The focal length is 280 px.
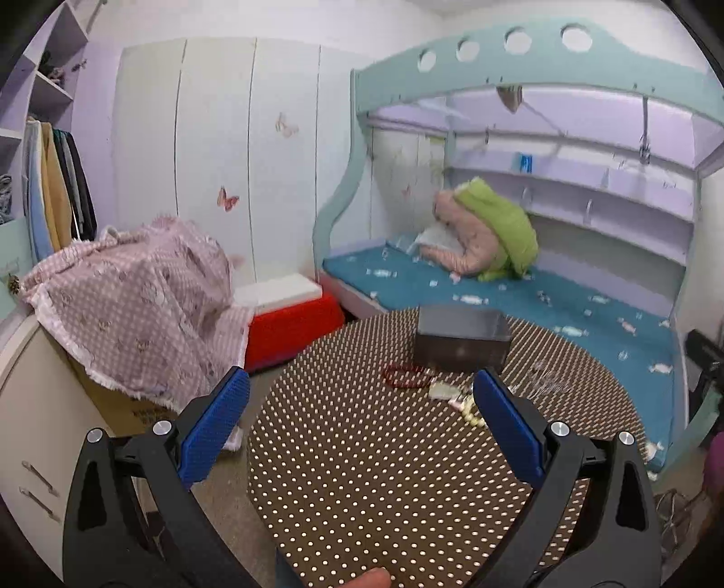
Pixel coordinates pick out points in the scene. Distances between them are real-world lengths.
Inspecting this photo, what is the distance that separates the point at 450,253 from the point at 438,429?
4.526 ft

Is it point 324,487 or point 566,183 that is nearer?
point 324,487

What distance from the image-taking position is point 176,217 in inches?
41.64

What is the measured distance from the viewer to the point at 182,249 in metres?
0.891

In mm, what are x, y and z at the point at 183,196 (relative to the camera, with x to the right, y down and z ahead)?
(-911, -481, 1141)

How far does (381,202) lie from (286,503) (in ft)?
6.015

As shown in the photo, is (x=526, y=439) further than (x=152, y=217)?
No

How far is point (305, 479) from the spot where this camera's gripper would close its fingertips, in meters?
0.200

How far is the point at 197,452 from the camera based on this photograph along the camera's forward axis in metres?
0.062

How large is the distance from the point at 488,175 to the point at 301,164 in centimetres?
131.4

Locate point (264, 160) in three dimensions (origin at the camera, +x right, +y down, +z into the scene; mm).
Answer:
(-528, -710, 1319)

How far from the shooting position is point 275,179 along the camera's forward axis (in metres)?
1.395

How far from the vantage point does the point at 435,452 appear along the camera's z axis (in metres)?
0.270

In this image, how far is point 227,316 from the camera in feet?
3.857

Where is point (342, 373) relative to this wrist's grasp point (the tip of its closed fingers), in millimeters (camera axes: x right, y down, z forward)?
(-30, 88, 270)

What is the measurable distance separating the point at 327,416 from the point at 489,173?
2003 mm

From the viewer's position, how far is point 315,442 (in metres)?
0.282

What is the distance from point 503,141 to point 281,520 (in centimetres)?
220.6

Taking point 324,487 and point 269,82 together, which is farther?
point 269,82

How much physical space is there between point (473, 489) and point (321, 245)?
1.591 m

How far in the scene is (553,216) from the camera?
4.548 ft

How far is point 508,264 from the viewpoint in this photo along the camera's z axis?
1433 mm

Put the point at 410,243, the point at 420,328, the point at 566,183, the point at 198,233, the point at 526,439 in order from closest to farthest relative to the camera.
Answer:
the point at 526,439 < the point at 420,328 < the point at 198,233 < the point at 566,183 < the point at 410,243

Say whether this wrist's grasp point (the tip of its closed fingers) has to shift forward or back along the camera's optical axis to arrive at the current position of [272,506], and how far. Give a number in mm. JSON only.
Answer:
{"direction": "forward", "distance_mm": 70}

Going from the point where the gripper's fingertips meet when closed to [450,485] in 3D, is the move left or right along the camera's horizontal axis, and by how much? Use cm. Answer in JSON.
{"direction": "right", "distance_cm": 9.1}

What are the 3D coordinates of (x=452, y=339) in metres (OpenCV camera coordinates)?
(0.125, 0.067, 0.369)

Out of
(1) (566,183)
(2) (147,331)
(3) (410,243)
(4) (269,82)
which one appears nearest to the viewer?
(2) (147,331)
